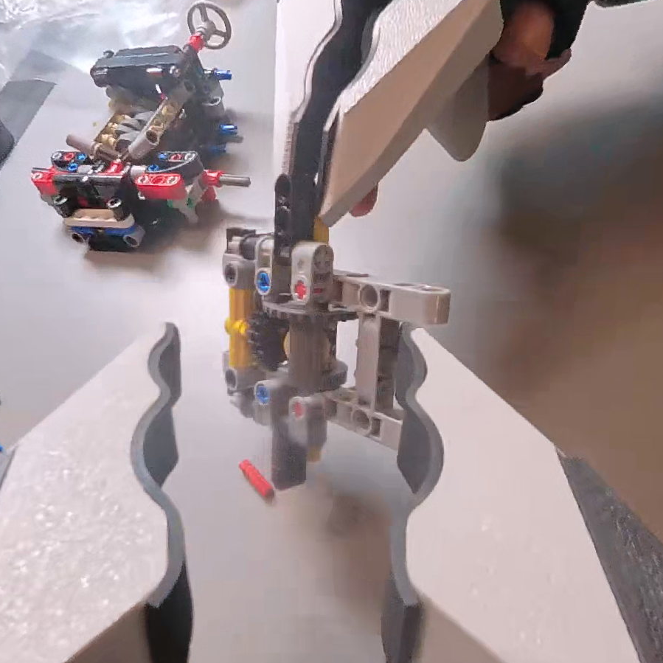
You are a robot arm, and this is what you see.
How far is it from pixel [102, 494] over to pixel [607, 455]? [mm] About 156 millimeters.
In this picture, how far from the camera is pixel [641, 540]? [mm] About 80 millimeters.
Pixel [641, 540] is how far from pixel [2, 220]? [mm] About 345 millimeters.
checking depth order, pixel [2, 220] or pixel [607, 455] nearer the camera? Pixel [607, 455].
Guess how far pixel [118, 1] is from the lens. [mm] About 402 millimeters.
